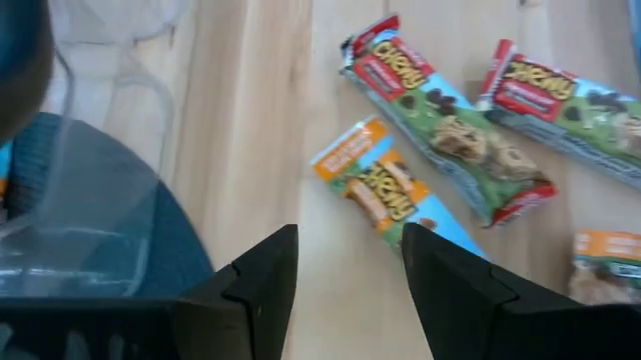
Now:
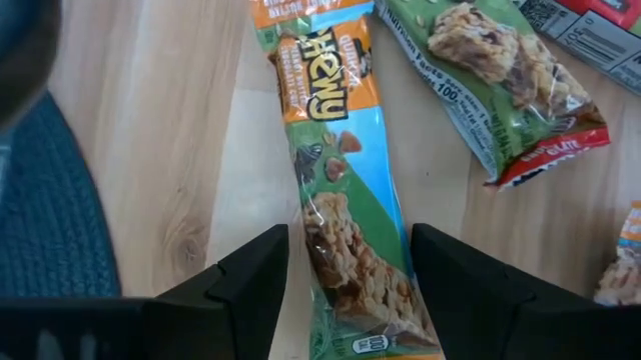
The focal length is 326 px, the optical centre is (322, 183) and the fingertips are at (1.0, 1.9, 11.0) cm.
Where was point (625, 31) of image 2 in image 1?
[551, 124]
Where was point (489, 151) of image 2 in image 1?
[481, 205]
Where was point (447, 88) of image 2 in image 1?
[447, 167]
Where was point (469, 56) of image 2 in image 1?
[458, 149]
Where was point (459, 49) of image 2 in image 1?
[451, 145]
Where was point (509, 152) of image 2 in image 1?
[493, 205]
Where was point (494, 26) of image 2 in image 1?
[470, 129]
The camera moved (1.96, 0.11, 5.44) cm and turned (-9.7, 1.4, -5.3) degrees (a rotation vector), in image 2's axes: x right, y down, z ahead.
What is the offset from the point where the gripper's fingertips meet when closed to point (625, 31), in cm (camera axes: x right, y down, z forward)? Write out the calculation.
Match in image 1: (551, 124)
Lens distortion: small
Corrected for the turn = (551, 124) rotated by (9.7, -1.4, 5.3) degrees = (555, 88)
Shift in x = 555 - 625 = -70 px
Pixels from centre = 555 - 322 = 233 px
Depth = (focal length * move right - pixels from centre * move ahead) / shift = (326 * 1.96 - 233 * 5.44) / (-70) = (638.96 - 1267.52) / (-70) = -628.56 / (-70) = 9.0 cm
Right of the camera ~ 8.5 cm
Down from the camera ~ -4.3 cm
From the fingertips = (right, down, depth) - fingertips = (8.5, -4.3, 9.0) - (1.0, 1.9, 11.0) = (7.5, -6.2, -2.0) cm
Between the fingers? no
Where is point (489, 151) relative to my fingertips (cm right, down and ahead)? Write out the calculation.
Match in image 1: (481, 205)
Lens distortion: small
Corrected for the turn = (481, 205) rotated by (9.7, -1.4, 5.3) degrees = (471, 164)
Shift in x = 471 - 489 = -18 px
Pixels from centre = 471 - 322 = 149 px
Depth = (focal length * move right - pixels from centre * move ahead) / shift = (326 * 1.96 - 149 * 5.44) / (-18) = (638.96 - 810.56) / (-18) = -171.6 / (-18) = 9.5 cm
Right of the camera = (x - centre x) * depth / focal length = (489 - 322) * 9.5 / 326 = 4.9 cm
Down from the camera = (y - centre y) * depth / focal length = (151 - 183) * 9.5 / 326 = -0.9 cm
From the fingertips = (right, down, depth) - fingertips = (4.9, -0.9, 9.5) - (1.0, 1.9, 11.0) = (3.9, -2.8, -1.5) cm
Between the fingers? no
